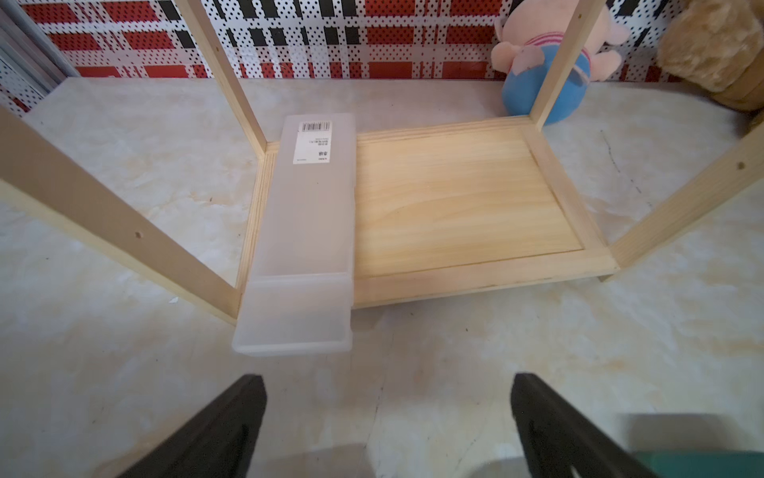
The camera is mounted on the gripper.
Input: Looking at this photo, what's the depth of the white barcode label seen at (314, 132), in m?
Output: The white barcode label seen at (314, 132) sits 0.256 m from the camera.
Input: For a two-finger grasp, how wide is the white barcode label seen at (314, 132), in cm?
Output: The white barcode label seen at (314, 132) is approximately 3.2 cm in width.
